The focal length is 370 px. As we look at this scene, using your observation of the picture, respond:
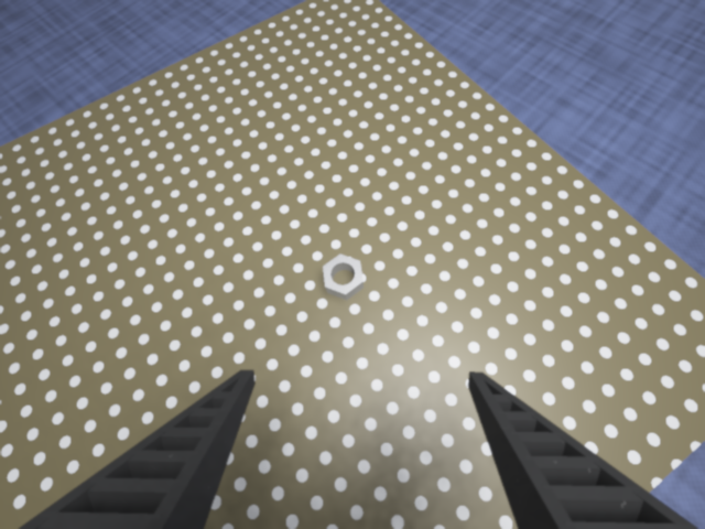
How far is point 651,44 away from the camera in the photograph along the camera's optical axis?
0.253 meters

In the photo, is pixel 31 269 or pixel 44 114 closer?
pixel 31 269

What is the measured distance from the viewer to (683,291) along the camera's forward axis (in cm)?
18.4

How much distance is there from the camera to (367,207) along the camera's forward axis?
8.38 inches

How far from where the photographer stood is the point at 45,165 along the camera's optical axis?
238 millimetres

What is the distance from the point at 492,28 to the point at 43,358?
35.0 cm

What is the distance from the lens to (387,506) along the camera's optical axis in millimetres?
155

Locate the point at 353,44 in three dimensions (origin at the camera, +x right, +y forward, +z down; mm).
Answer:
(0, 267, -160)

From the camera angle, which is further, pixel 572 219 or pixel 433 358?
pixel 572 219

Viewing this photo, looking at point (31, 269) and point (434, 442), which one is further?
point (31, 269)

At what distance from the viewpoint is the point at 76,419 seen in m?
0.176

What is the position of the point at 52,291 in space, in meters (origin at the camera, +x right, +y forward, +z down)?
(-0.165, 0.203, 0.015)

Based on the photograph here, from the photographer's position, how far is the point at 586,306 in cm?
18.4

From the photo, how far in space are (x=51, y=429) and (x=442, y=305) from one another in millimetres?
198

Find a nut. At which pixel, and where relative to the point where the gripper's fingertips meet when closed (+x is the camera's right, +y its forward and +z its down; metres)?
[338,267], offset (-0.010, 0.081, -0.033)

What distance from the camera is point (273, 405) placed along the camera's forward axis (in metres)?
0.174

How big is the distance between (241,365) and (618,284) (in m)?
0.194

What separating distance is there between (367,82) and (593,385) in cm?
22.2
